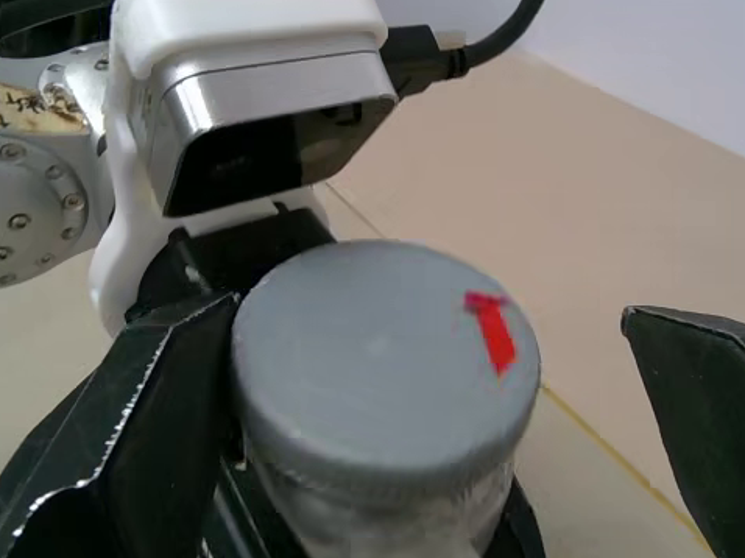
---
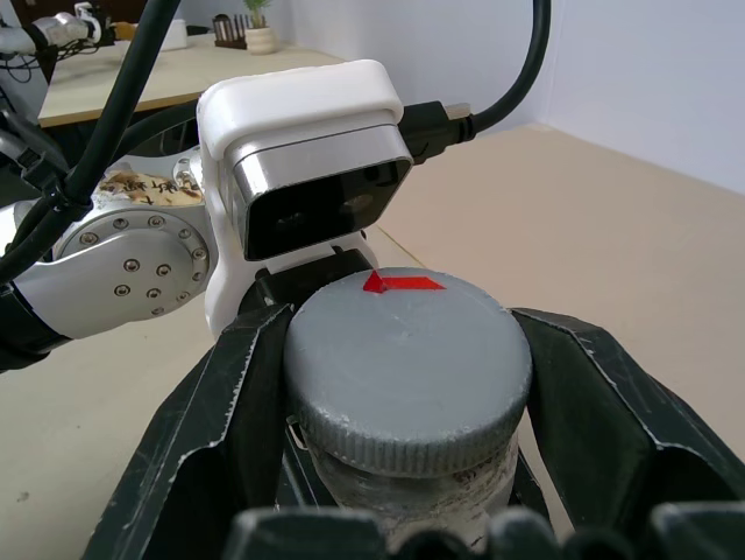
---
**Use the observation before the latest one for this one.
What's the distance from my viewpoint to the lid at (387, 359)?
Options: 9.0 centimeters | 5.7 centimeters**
9.0 centimeters

